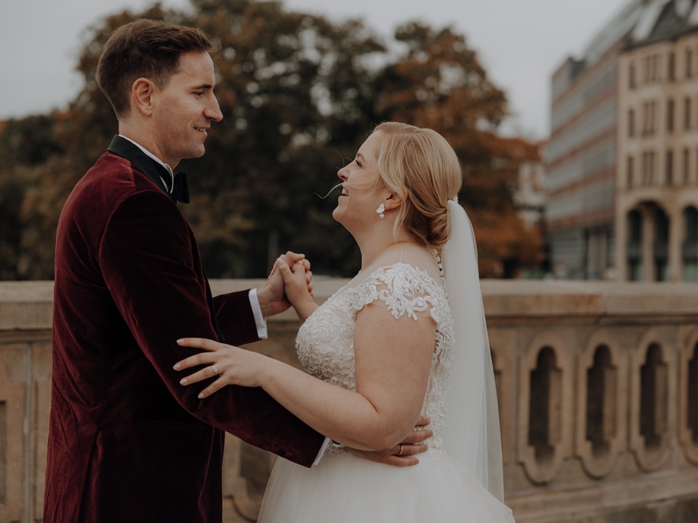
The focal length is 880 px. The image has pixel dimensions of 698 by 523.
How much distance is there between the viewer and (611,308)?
448 centimetres

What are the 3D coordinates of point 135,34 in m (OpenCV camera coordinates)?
(-0.60, -0.64, 2.48)

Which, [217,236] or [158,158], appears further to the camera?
[217,236]

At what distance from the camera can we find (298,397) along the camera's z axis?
2.43 metres

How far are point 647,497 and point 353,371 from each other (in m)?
2.69

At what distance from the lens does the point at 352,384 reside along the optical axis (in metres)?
2.78

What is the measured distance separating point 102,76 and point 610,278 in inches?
2575

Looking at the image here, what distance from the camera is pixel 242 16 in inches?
1217

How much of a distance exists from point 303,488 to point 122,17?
25848mm

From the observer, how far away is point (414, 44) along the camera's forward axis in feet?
104

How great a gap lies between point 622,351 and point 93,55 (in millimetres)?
23950

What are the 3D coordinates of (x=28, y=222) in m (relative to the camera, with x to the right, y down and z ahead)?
(-11.75, -1.43, 32.30)

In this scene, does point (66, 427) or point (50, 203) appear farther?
point (50, 203)

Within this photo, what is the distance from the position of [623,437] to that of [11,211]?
1422 inches

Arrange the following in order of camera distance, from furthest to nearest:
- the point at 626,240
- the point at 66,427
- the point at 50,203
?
the point at 626,240
the point at 50,203
the point at 66,427

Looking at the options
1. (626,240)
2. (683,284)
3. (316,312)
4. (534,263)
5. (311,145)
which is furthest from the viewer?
(626,240)

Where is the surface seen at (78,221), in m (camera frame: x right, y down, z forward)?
(-0.73, -0.11, 2.37)

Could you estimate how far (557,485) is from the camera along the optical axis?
449 centimetres

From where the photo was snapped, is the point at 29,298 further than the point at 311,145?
No

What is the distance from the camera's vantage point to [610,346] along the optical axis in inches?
181

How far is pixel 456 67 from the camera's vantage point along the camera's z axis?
2936cm

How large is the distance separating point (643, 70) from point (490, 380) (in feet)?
202

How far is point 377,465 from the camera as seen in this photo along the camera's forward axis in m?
2.78
